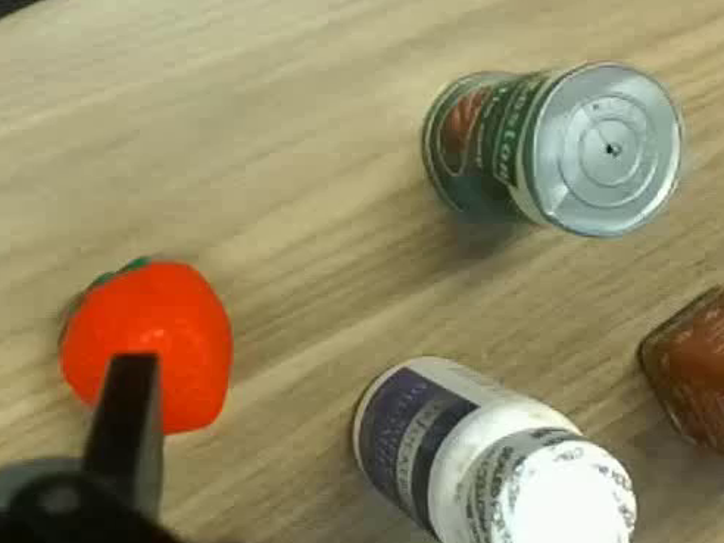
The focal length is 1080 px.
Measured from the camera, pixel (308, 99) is 31 cm away.
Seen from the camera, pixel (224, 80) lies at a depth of 30 cm.
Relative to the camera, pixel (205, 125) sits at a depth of 30 cm.
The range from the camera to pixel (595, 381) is 36 cm.
